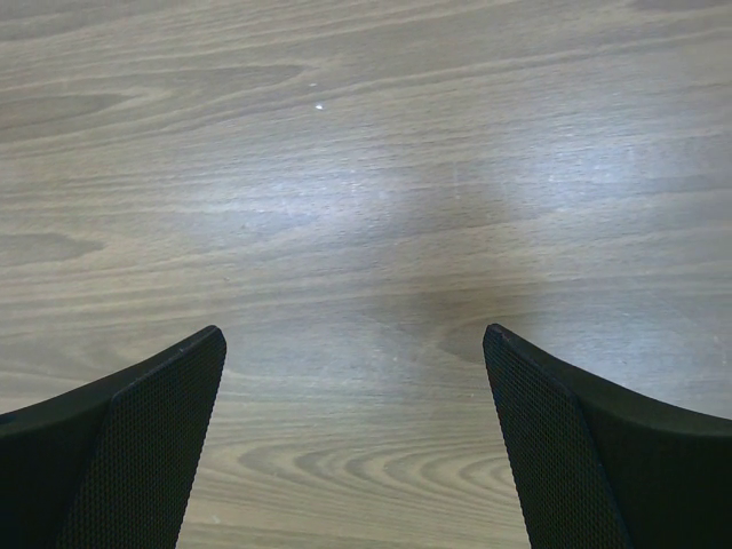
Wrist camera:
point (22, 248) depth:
10.9 inches
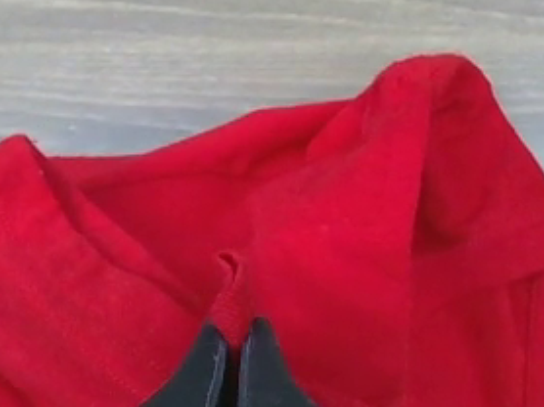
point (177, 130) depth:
12.1 inches
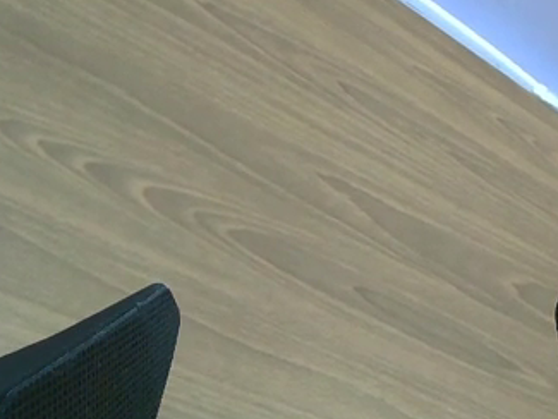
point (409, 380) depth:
17.5 inches
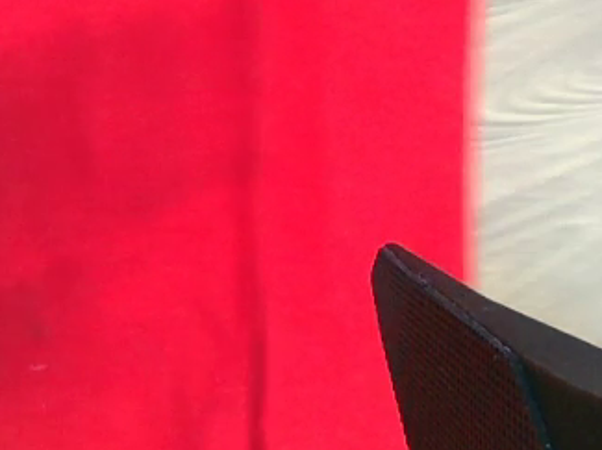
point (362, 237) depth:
11.6 inches
